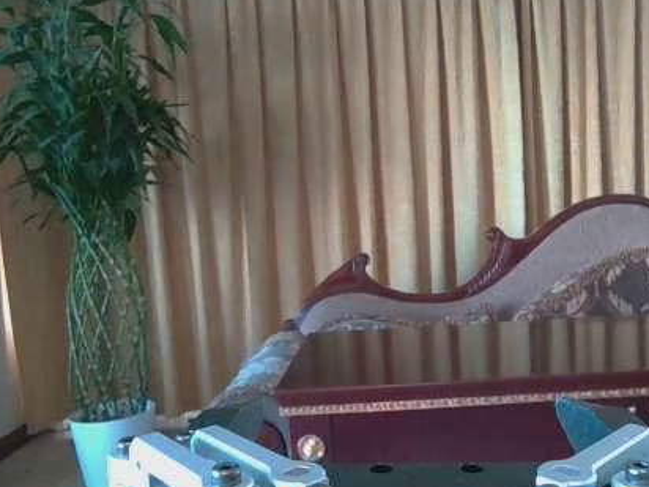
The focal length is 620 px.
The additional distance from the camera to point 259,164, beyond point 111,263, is 0.67 metres.
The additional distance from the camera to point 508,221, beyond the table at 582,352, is 1.95 metres.
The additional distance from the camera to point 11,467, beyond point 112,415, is 0.42 metres.
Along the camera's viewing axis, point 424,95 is 3.05 metres out.
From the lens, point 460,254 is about 3.08 metres away.
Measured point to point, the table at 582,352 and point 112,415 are 2.03 metres apart.
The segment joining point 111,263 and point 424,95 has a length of 1.65 metres.
